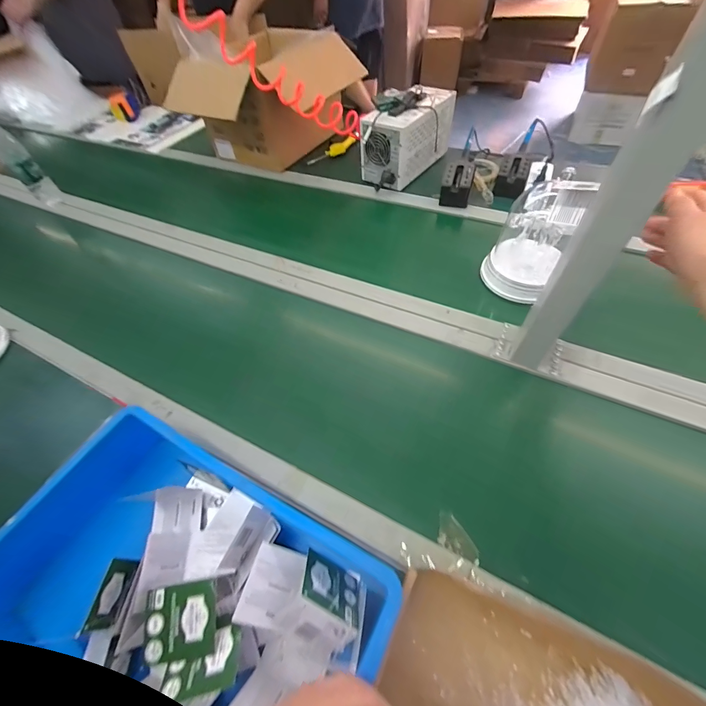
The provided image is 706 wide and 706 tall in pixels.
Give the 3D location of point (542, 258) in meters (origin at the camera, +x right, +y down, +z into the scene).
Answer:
(0.341, -0.170, 0.580)

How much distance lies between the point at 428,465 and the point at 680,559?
431mm

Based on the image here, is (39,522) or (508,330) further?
(508,330)

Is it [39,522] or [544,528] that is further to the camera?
[544,528]

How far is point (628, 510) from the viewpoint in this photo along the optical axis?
568mm

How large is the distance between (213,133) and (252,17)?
64.5 centimetres

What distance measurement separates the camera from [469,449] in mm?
766

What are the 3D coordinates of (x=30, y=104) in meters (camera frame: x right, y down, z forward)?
(-1.334, -1.027, 1.333)

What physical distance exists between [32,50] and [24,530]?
213.0 centimetres

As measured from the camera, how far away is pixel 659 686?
301 millimetres

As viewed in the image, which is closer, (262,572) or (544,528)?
(262,572)

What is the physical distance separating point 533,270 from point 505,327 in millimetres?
121

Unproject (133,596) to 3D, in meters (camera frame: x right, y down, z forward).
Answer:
(-0.225, 0.250, 0.331)

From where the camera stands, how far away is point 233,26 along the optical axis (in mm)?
1207

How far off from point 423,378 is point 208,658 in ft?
2.029

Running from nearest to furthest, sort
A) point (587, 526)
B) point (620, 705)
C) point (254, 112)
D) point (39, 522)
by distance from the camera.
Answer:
point (620, 705)
point (39, 522)
point (587, 526)
point (254, 112)

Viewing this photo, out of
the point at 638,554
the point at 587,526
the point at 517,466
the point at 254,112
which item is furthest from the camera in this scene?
the point at 254,112

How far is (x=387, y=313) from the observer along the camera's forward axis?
663mm

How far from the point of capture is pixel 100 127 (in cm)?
129.6

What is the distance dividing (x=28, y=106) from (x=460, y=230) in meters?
1.833

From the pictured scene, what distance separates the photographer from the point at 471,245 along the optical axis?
3.188 feet

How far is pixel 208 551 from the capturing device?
1.331ft

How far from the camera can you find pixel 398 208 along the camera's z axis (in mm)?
1009
